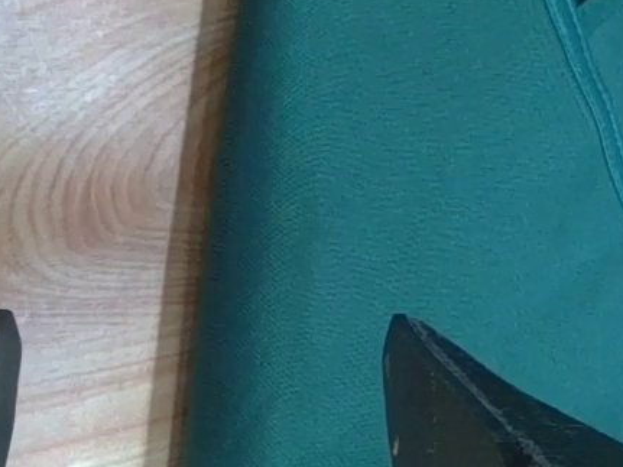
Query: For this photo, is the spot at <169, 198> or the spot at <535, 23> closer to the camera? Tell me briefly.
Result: Pretty sure it's the spot at <169, 198>.
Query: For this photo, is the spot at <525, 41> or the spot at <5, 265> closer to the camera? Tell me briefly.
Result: Pretty sure it's the spot at <5, 265>.
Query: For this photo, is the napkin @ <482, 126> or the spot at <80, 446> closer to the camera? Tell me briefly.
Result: Pretty sure it's the spot at <80, 446>.
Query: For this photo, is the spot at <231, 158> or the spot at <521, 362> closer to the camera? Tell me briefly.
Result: Pretty sure it's the spot at <231, 158>.
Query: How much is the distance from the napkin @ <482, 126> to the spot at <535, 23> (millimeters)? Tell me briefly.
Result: That's roughly 27 millimetres.
